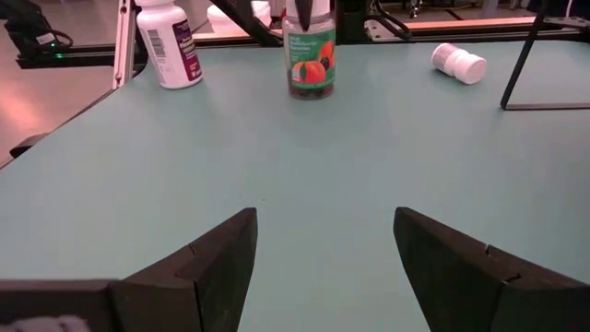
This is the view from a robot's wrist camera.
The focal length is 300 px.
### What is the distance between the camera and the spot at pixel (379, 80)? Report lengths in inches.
~16.0 in

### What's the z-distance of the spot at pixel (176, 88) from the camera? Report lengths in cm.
~43.6 cm

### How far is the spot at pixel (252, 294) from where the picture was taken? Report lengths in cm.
~18.6 cm

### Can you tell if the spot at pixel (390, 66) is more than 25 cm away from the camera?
yep

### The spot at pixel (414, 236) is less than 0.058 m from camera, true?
nope

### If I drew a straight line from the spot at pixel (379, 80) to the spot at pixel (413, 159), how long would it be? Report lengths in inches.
~6.8 in

